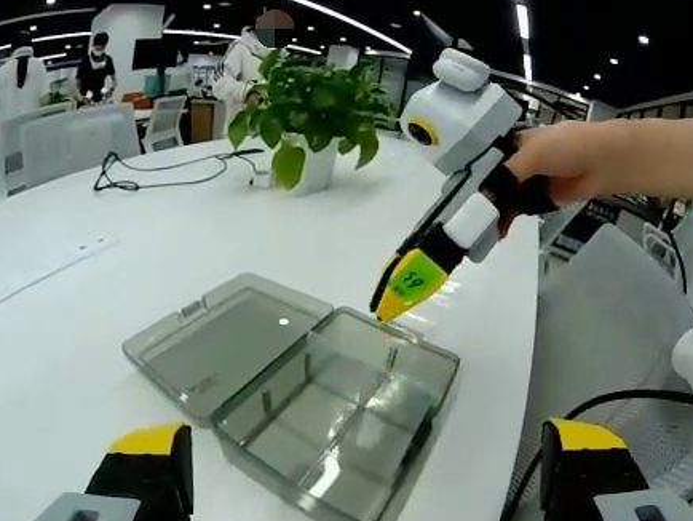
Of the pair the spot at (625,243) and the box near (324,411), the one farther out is the spot at (625,243).
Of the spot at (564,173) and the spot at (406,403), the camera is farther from the spot at (406,403).
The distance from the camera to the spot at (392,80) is 498.6 centimeters.
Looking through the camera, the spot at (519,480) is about 19.7 centimeters away.
